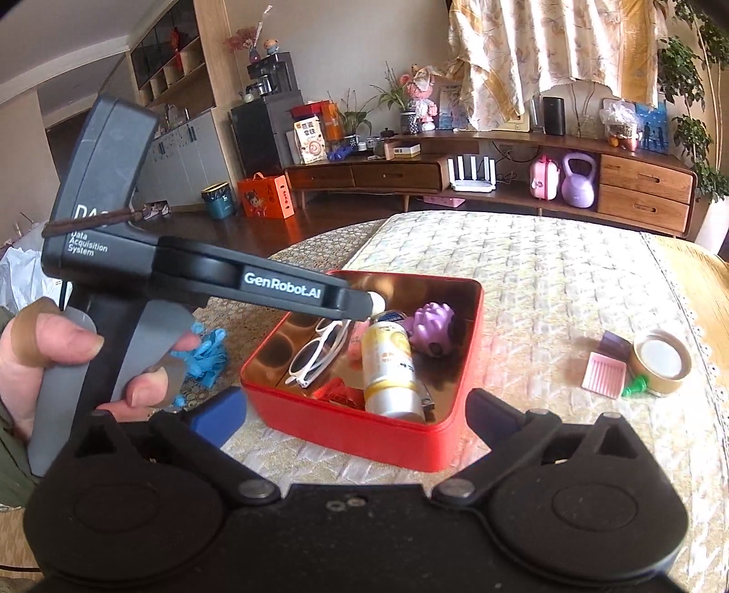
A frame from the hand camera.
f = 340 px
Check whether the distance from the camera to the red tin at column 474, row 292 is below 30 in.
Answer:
Yes
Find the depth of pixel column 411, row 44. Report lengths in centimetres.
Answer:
Around 153.4 cm.
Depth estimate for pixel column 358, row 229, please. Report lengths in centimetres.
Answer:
Roughly 66.2 cm.
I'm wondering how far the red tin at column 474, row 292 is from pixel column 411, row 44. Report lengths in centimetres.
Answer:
Estimated: 198.7 cm.
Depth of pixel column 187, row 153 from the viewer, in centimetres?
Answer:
About 281.6 cm from the camera.
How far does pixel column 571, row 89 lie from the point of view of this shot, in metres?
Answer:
It's roughly 1.236 m from the lens.
